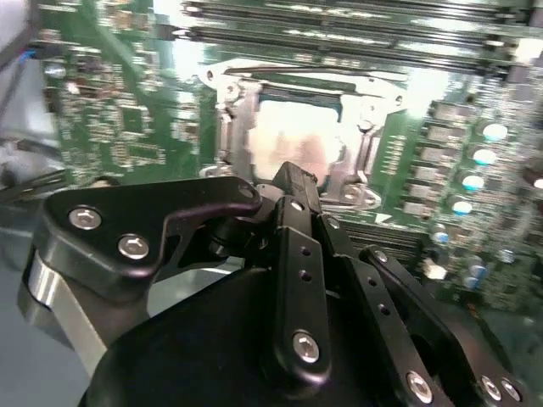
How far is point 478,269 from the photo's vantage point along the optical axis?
0.628 ft

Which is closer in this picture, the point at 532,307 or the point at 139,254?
the point at 139,254

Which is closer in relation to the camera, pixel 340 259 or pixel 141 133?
pixel 340 259

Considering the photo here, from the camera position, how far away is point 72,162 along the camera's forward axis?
0.211 metres

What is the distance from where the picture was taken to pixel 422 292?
0.112 metres

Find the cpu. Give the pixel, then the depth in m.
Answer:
[288, 140], 0.174 m

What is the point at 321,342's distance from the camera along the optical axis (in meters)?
0.068

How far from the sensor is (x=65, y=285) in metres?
0.069

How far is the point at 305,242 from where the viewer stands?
0.100 m

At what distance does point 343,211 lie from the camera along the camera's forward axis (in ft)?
0.641

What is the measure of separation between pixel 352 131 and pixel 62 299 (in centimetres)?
14.1

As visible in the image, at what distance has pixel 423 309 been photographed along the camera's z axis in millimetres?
102

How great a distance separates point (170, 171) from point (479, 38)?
170 millimetres

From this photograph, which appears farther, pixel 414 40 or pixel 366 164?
pixel 366 164

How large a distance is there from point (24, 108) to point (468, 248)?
29.0cm

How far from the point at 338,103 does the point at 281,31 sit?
0.141 ft

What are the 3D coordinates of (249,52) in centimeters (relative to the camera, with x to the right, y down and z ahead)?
(-1.0, -7.2, 16.3)

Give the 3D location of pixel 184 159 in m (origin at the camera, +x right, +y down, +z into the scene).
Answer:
(-0.050, -0.024, 0.198)
